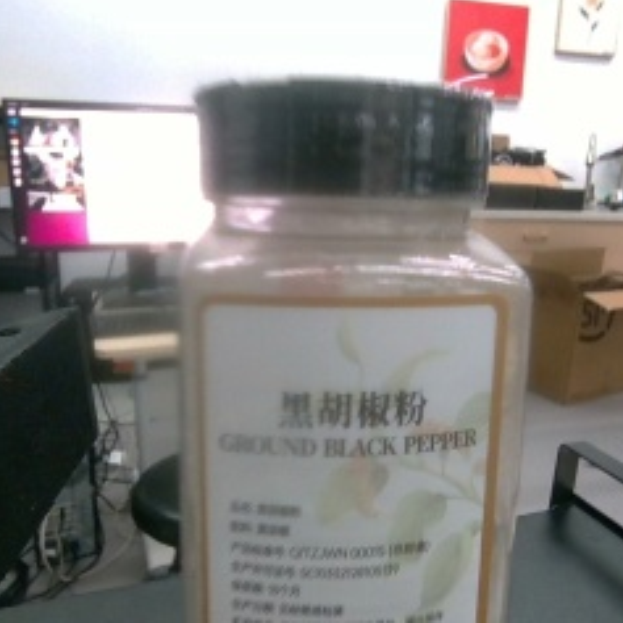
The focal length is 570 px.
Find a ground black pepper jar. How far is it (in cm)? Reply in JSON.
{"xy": [353, 374], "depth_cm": 9.8}
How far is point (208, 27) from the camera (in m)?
2.62
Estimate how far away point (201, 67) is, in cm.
264.7
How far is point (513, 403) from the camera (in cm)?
10.9
